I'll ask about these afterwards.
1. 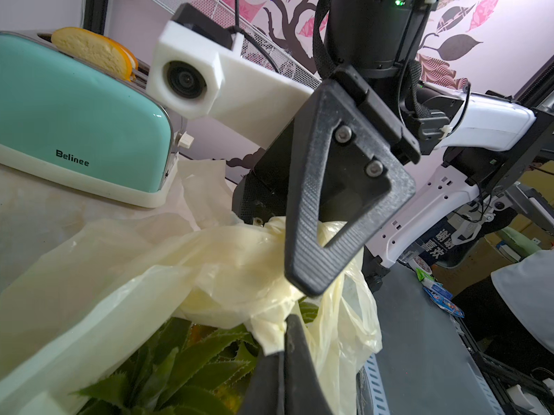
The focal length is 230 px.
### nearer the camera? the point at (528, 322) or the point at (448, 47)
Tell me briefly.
The point at (448, 47) is the nearer one.

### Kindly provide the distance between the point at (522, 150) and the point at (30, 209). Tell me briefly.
Close to 27.7 inches.

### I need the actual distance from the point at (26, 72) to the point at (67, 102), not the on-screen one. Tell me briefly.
About 2.0 inches, straight-line.

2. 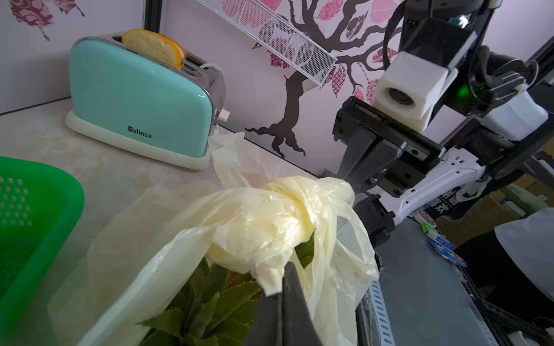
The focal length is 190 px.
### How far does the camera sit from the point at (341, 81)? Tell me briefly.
Around 24.1 inches.

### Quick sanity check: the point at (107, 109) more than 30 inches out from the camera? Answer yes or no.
no

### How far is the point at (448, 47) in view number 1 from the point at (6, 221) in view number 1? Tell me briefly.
About 35.2 inches.

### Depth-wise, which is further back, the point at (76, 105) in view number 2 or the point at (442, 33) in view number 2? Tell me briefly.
The point at (76, 105) in view number 2 lies farther out.

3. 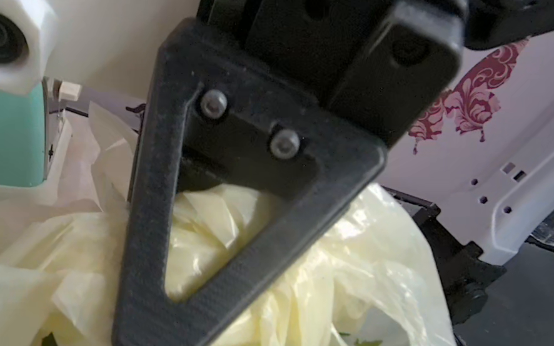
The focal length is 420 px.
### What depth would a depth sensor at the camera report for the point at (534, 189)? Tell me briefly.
About 15.7 inches.

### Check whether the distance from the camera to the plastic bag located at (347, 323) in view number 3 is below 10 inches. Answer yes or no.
yes

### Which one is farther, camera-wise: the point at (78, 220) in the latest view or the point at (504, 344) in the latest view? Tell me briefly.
The point at (504, 344) in the latest view sits farther back.

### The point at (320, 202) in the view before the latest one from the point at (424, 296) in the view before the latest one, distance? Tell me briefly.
It comes to 23.9 inches.

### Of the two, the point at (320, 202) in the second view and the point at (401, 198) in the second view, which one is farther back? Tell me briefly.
I think the point at (401, 198) in the second view.

